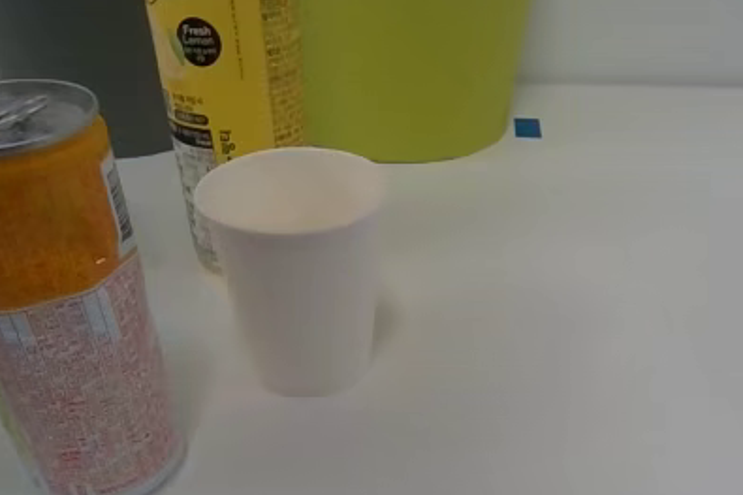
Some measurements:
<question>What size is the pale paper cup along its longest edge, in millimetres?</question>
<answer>101 millimetres</answer>
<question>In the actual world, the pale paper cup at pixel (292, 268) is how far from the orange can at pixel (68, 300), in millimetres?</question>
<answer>74 millimetres</answer>
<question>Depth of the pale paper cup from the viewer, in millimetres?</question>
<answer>255 millimetres</answer>
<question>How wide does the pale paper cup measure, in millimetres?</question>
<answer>58 millimetres</answer>
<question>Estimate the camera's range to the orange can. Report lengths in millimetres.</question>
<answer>205 millimetres</answer>
